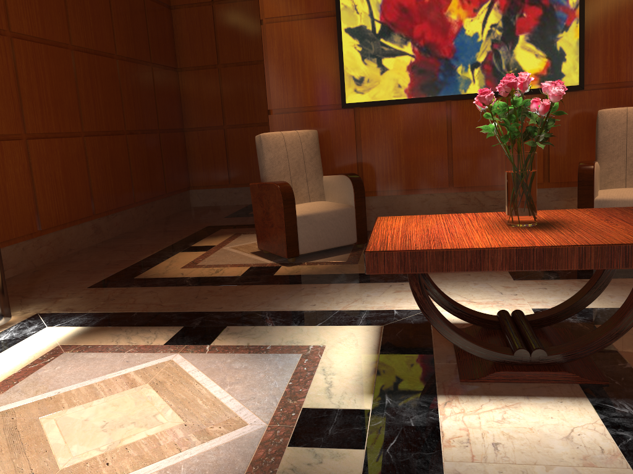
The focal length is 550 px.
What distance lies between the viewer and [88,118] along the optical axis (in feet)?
17.3

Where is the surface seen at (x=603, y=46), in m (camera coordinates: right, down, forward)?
(2.33, -1.37, 4.45)

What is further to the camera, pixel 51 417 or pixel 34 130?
pixel 34 130

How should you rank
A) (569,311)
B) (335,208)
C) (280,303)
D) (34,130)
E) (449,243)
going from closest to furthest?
(449,243)
(569,311)
(280,303)
(335,208)
(34,130)

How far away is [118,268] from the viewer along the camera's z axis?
14.0 ft

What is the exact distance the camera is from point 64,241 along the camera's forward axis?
4914mm

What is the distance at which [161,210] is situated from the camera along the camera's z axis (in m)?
6.80

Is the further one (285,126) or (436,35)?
(285,126)

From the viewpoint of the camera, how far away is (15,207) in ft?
14.1

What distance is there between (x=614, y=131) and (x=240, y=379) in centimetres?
341

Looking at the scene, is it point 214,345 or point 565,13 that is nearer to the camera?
point 214,345

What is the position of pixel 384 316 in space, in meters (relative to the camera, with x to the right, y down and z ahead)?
(0.35, 0.52, 2.79)

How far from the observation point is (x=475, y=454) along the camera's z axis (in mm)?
1603

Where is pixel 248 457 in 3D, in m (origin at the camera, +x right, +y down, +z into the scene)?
(-0.21, 0.74, 1.67)

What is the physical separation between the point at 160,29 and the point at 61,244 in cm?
330

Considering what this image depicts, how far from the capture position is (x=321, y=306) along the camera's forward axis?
303 centimetres

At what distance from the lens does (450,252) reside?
6.15 feet

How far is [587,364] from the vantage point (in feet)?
6.87

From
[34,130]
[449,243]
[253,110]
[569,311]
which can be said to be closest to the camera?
[449,243]

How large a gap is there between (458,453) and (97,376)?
4.98 feet

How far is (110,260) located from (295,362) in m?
2.79

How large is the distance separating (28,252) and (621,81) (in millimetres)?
5030

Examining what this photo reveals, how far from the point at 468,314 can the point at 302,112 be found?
3.02 m
